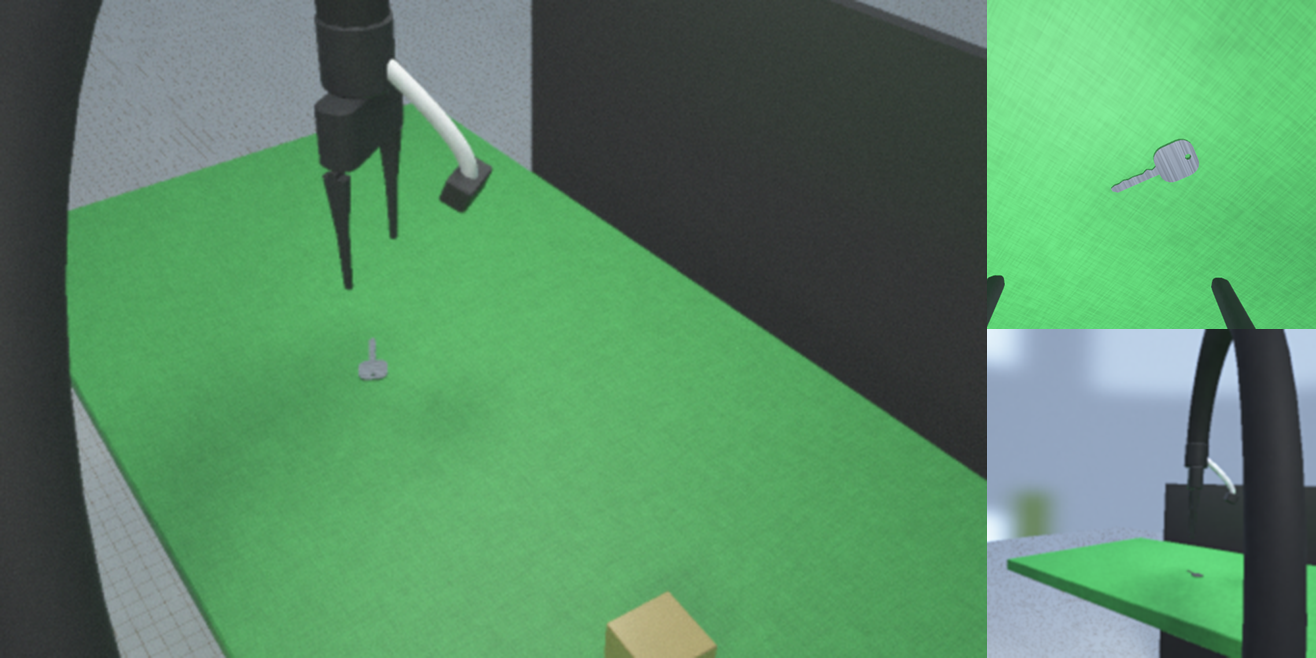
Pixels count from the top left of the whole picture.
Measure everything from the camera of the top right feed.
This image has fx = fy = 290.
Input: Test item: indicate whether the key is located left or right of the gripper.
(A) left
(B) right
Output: B
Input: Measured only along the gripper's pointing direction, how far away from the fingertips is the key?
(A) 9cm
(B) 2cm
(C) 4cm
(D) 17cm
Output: A
